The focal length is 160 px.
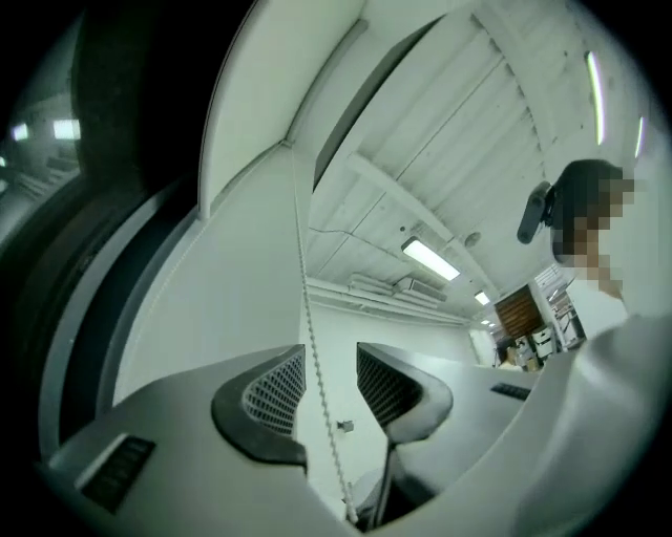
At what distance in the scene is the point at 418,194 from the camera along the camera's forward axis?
55.09 inches

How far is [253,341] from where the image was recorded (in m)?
0.23

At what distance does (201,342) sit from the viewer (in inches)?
7.03

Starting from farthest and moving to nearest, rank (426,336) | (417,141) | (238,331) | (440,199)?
(426,336) → (440,199) → (417,141) → (238,331)

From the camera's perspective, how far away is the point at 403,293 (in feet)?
7.58

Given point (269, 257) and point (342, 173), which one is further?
point (342, 173)

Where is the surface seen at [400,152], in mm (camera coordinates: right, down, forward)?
(547, -982, 1102)

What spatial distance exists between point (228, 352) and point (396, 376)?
244 mm

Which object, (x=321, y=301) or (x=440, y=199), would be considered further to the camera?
(x=321, y=301)

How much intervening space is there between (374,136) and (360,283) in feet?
5.67

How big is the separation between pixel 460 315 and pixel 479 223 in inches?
115.56

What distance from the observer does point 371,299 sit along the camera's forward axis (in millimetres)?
2253

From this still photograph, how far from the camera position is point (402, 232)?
1751 mm

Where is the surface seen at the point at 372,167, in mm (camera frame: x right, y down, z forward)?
(277, -769, 1061)

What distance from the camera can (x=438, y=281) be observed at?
2.35m

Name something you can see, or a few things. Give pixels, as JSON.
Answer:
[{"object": "chain", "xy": [307, 304]}]

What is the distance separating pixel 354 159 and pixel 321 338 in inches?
79.56

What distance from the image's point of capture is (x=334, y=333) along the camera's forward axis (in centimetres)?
211.8
